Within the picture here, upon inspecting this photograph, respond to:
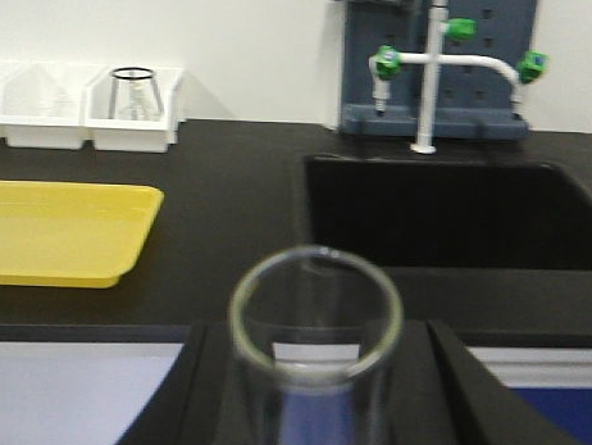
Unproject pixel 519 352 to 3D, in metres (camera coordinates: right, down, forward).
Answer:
(0.273, 0.158, 0.777)

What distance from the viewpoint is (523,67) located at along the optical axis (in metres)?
1.03

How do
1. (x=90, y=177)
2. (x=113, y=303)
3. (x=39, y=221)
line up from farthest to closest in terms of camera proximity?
(x=90, y=177), (x=39, y=221), (x=113, y=303)

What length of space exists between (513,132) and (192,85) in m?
0.70

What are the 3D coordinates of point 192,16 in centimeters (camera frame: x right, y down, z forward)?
(-21.5, -43.1, 131.5)

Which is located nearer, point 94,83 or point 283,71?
point 94,83

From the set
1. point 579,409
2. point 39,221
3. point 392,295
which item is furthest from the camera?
point 39,221

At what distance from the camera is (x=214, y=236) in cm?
93.5

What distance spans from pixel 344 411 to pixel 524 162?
4.129 ft

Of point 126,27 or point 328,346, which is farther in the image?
point 126,27

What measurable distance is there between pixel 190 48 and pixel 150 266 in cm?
65.1

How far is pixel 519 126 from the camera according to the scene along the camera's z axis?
1.32 metres

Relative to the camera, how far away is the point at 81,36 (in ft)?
4.36

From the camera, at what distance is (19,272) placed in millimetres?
782

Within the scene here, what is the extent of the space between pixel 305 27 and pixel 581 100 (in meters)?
0.65

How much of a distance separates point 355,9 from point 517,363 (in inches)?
31.44

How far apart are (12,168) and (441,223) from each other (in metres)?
0.81

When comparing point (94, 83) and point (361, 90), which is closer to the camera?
point (94, 83)

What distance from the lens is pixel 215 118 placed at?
1.42 meters

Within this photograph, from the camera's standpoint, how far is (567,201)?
1184 mm

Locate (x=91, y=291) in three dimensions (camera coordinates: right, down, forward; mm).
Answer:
(-251, 85, 796)

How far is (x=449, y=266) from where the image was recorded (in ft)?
4.35

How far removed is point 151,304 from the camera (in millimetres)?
778
